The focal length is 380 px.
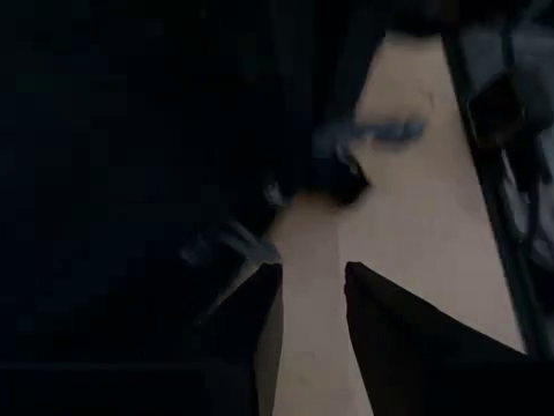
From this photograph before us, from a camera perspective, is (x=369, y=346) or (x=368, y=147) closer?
(x=369, y=346)

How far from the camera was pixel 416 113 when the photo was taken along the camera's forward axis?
30.3 centimetres

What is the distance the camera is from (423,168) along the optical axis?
0.283m

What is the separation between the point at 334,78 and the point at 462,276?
0.615 ft

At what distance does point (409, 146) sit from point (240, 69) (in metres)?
0.194

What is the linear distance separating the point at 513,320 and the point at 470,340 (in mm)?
230

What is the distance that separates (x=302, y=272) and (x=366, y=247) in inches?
1.88

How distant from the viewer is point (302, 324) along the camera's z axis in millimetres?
223

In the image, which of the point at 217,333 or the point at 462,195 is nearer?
the point at 217,333

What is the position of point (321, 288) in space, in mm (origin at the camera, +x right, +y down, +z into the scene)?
(28, 50, 234)

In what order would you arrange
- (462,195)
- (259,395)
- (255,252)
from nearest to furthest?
(259,395) < (255,252) < (462,195)

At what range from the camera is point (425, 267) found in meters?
0.251

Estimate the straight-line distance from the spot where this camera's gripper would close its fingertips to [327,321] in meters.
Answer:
0.129

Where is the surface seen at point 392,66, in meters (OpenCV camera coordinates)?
(0.100, -0.121, 0.321)

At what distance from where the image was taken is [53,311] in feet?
0.641

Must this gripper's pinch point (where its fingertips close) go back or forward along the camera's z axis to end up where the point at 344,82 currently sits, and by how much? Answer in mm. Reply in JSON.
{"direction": "forward", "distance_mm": 24}

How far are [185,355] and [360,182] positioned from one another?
0.228 meters

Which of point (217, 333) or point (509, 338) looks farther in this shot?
point (509, 338)

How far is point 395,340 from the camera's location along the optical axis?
0.070m

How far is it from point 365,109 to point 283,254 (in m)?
0.139

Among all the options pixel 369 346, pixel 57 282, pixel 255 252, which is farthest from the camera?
pixel 255 252

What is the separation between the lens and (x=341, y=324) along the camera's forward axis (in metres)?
0.227

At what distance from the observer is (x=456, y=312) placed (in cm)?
24.2

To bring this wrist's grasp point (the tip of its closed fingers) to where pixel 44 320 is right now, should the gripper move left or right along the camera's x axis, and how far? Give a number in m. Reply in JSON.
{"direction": "left", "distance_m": 0.132}

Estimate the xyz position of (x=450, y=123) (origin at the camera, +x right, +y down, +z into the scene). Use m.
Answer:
(0.142, -0.069, 0.304)

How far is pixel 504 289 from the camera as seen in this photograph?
0.834ft

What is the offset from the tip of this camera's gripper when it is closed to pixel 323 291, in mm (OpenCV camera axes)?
(19, 32, 124)
